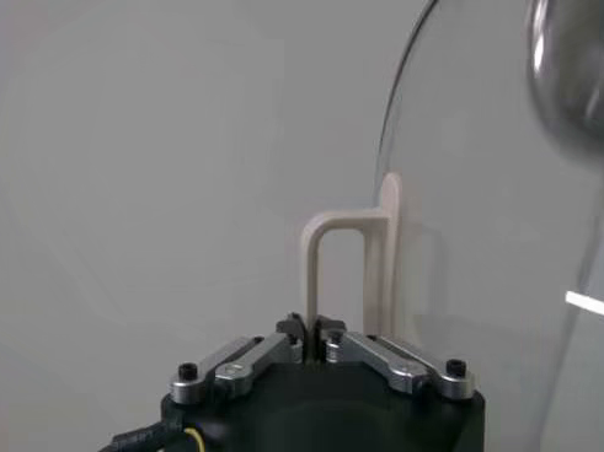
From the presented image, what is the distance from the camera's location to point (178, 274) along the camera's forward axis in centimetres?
54.9

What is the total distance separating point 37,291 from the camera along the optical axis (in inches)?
22.73

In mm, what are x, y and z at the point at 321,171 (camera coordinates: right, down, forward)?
(24, -69, 517)

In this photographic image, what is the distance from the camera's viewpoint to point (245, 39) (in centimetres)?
49.2

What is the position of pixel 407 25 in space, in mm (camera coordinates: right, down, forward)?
(124, -236, 484)

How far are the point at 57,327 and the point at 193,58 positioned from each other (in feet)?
1.419

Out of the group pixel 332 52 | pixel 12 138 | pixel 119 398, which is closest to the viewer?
pixel 332 52

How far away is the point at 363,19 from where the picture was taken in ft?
1.589

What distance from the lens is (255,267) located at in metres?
0.543

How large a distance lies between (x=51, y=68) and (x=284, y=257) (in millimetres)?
391

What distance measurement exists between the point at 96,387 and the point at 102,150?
351mm

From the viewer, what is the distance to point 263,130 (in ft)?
1.675

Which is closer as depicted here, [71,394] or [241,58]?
[241,58]

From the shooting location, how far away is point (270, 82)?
500 millimetres

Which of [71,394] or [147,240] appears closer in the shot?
[147,240]

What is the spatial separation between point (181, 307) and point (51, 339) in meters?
0.217

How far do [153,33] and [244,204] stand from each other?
0.784 feet

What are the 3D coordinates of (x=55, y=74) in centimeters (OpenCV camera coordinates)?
(-32.0, -19.7, 51.3)

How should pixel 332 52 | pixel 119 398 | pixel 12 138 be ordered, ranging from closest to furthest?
1. pixel 332 52
2. pixel 12 138
3. pixel 119 398

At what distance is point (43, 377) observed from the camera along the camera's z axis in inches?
23.59

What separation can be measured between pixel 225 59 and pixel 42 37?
0.241 m

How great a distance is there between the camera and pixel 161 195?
53.2 cm

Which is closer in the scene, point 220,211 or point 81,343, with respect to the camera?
point 220,211
